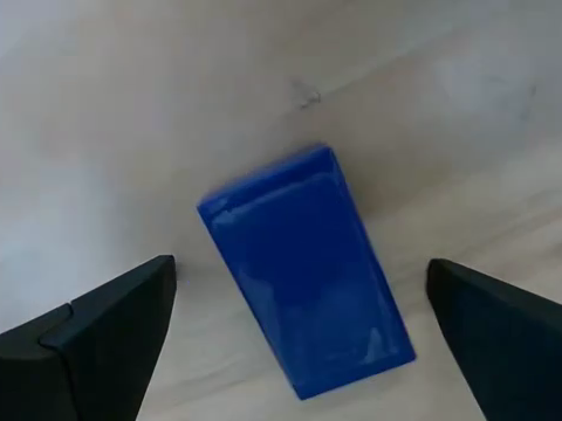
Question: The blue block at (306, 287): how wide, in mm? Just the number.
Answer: 32

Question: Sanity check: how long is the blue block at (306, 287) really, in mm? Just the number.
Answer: 59

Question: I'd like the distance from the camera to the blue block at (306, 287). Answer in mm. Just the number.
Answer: 90

